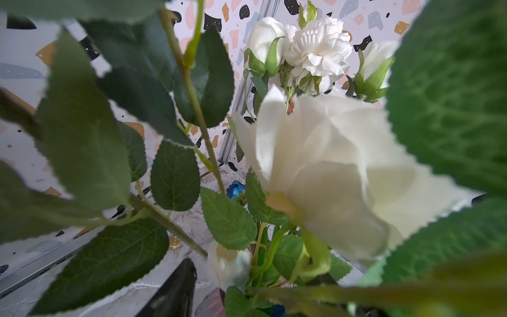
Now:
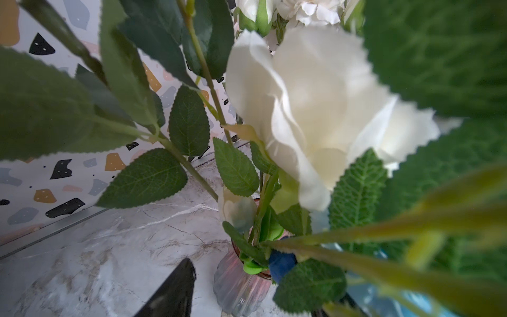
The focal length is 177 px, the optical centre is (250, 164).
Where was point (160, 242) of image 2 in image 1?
out of view
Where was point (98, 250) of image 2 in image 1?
out of view
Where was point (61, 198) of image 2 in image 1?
out of view
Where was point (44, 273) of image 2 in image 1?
out of view
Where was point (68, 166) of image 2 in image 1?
out of view
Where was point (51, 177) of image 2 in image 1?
out of view
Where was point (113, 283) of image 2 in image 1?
out of view
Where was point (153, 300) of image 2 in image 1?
on the gripper
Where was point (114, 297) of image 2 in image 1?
out of view
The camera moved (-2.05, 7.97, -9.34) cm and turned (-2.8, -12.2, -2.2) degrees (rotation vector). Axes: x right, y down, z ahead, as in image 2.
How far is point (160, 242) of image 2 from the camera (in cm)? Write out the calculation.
Match in image 1: out of view, so can't triangulate
Estimated depth: about 38.3 cm
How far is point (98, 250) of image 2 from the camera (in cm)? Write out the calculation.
Match in image 1: out of view, so can't triangulate
Estimated depth: about 34.6 cm
